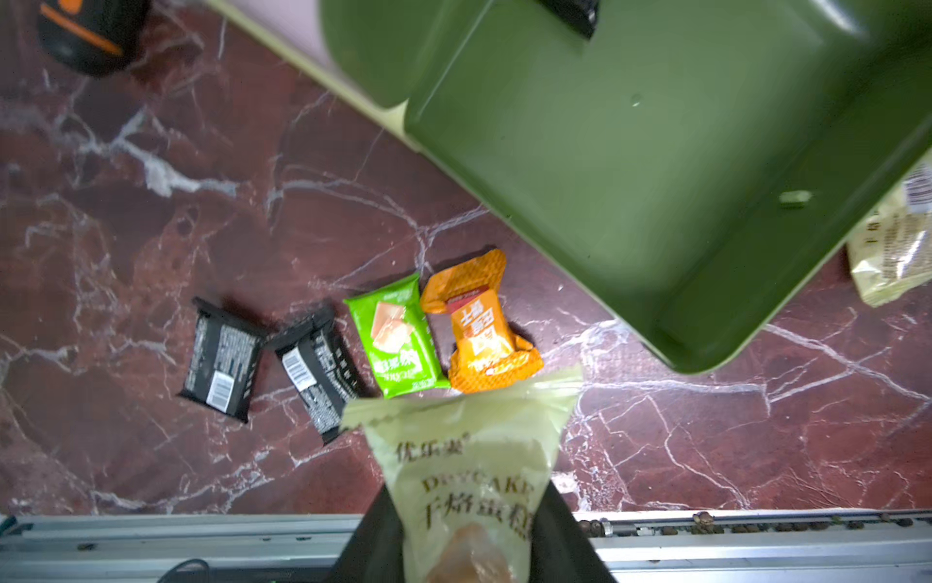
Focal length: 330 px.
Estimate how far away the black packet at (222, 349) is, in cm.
23.7
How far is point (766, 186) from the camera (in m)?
0.19
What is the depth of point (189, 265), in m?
0.23
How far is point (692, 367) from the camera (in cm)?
15.8
